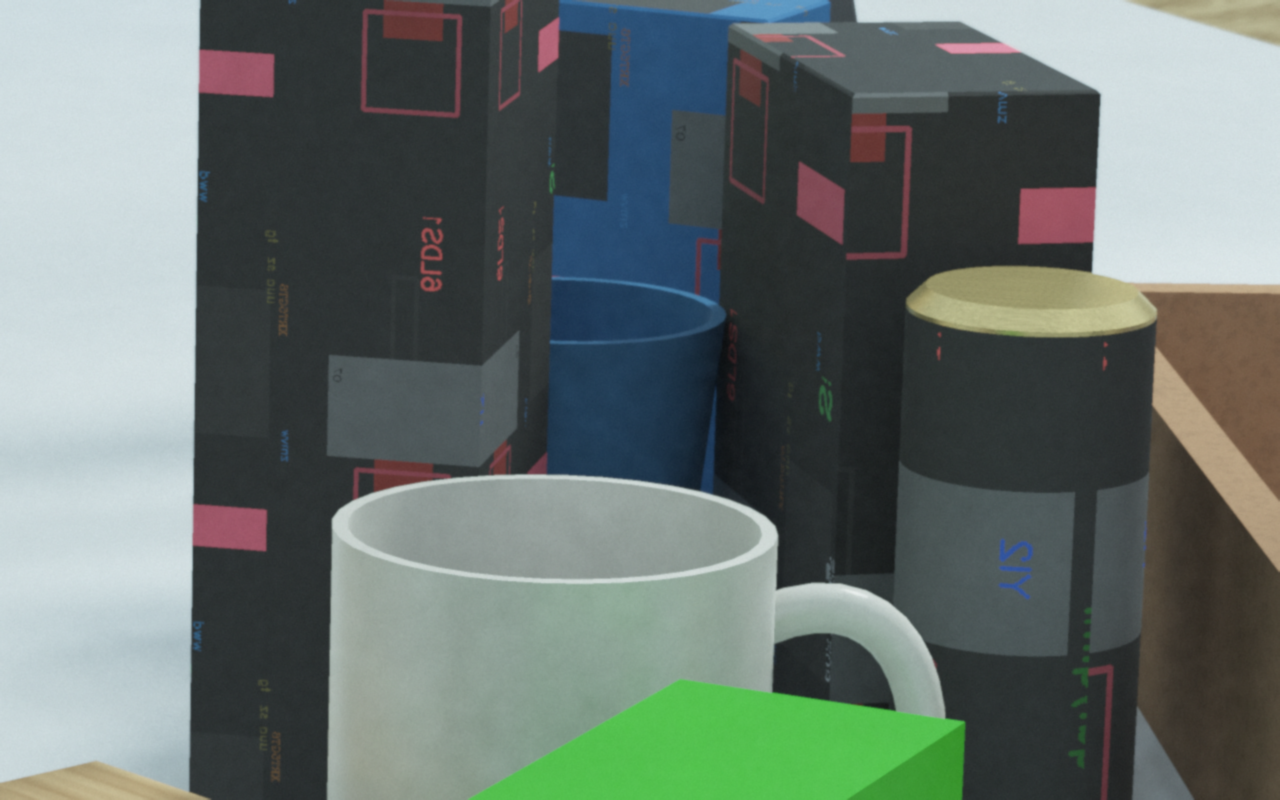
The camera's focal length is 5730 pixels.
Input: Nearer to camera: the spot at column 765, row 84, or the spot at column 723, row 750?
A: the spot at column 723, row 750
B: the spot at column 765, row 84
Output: A
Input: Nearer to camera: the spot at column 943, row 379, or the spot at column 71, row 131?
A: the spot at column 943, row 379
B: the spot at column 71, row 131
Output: A
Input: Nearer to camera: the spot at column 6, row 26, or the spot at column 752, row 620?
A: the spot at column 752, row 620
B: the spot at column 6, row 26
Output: A
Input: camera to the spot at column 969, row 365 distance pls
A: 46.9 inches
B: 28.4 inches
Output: A
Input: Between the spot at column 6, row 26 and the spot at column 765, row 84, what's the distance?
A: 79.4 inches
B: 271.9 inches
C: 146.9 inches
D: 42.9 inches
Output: D
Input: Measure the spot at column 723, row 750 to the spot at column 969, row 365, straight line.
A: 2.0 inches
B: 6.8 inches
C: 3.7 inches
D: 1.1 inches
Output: B
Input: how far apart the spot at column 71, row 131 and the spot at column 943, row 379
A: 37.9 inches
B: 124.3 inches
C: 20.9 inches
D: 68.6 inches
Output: A
